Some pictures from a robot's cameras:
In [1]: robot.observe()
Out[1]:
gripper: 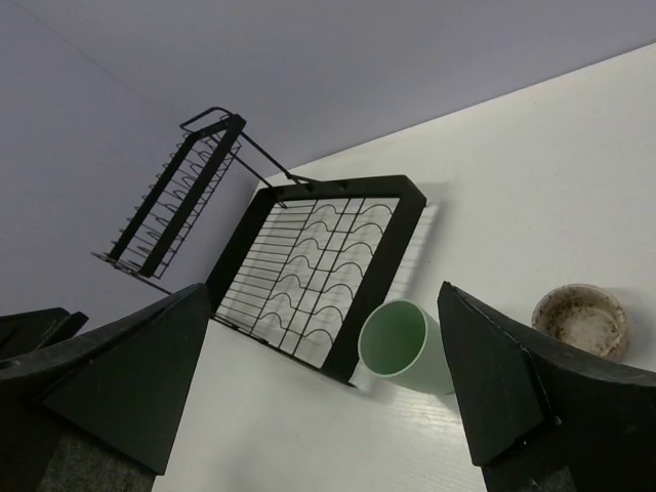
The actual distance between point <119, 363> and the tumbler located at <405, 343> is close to 37.5cm.
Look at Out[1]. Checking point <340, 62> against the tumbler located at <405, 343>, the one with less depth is the tumbler located at <405, 343>.
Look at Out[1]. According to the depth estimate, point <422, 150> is 66.5cm from the camera.
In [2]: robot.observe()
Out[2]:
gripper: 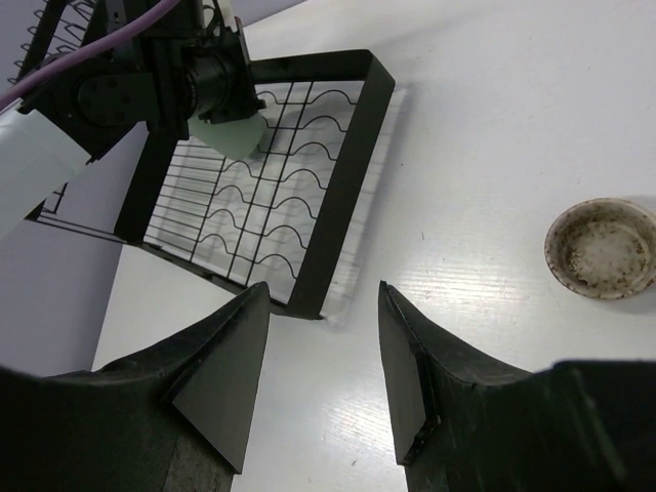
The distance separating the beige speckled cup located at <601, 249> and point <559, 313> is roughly 5.8cm.
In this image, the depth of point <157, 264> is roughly 66.5cm.
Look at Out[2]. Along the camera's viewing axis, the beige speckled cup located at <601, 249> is 30.4cm out.
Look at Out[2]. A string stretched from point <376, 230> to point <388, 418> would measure 18.7cm.
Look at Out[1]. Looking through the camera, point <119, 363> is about 9.0cm away.
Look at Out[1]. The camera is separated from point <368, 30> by 58.0cm.
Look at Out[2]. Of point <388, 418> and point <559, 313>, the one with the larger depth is point <388, 418>.
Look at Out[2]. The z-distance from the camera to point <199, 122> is 46.3cm.
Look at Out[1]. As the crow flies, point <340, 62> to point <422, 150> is 19.5cm.
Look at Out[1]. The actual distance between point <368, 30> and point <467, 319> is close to 57.0cm.
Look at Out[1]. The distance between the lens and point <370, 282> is 50.3cm.
